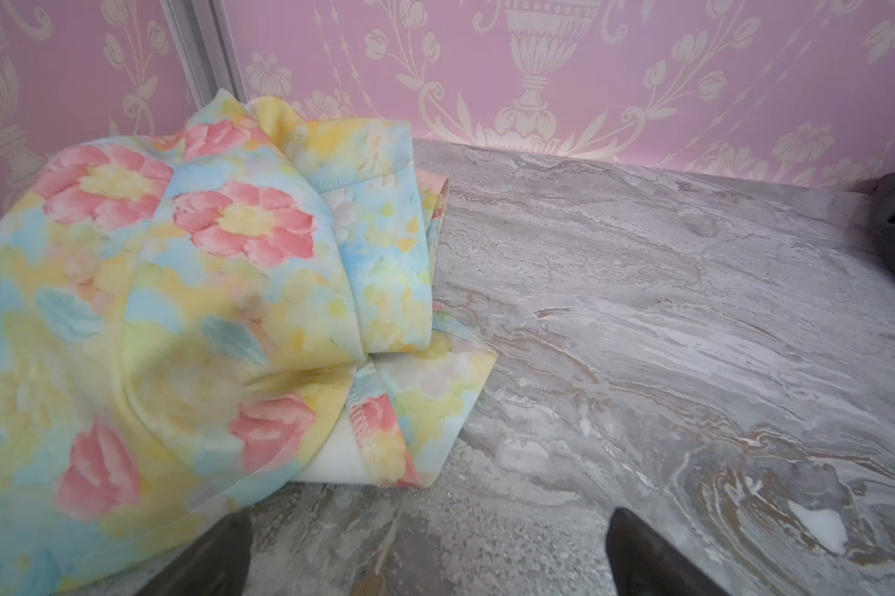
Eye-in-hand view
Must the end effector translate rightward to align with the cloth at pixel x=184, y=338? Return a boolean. False
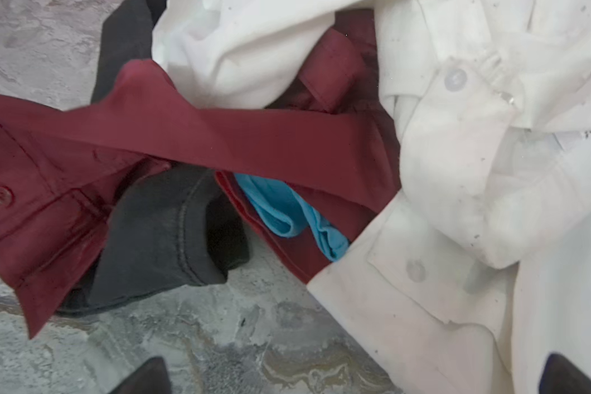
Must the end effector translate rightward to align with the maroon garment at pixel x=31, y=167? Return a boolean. False
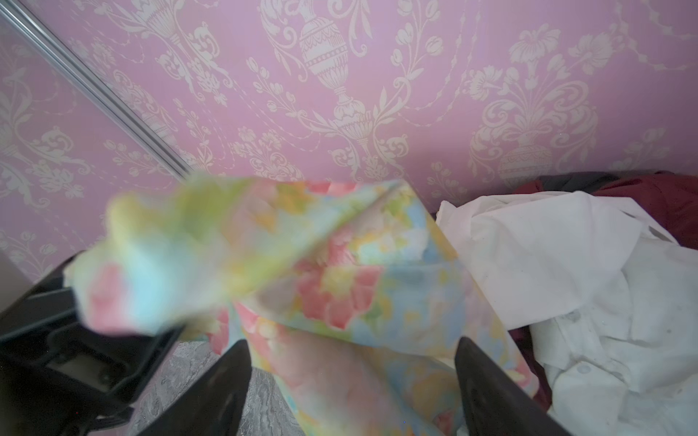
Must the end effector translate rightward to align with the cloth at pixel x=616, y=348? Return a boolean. True
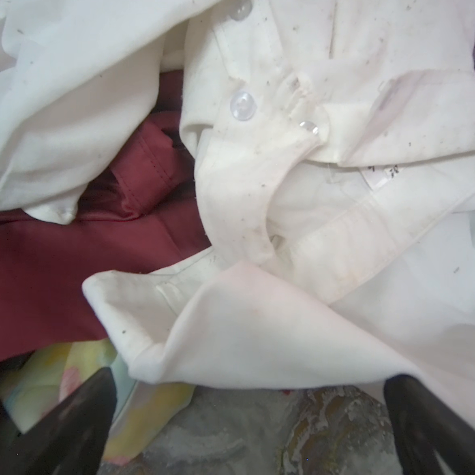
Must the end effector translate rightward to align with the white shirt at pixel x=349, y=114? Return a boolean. True
